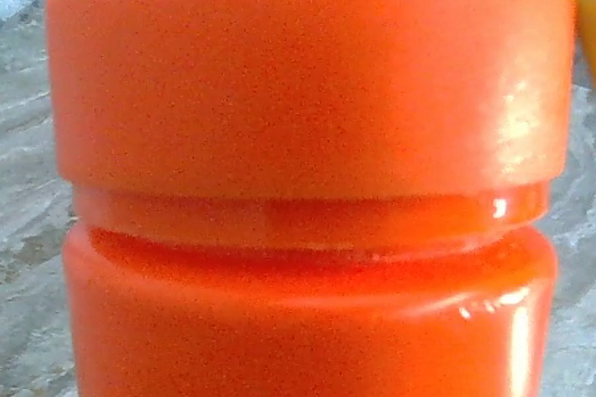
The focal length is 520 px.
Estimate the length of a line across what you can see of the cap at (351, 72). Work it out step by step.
True size ~ 5.3 cm
Edges: (51, 72), (570, 72)
Apparent size = 570 - 51 = 519 px
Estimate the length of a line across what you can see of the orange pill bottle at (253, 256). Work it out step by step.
True size ~ 5.3 cm
Edges: (64, 256), (554, 256)
Apparent size = 554 - 64 = 490 px
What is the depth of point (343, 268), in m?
0.049
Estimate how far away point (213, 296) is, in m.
0.047
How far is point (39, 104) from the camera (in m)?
0.459
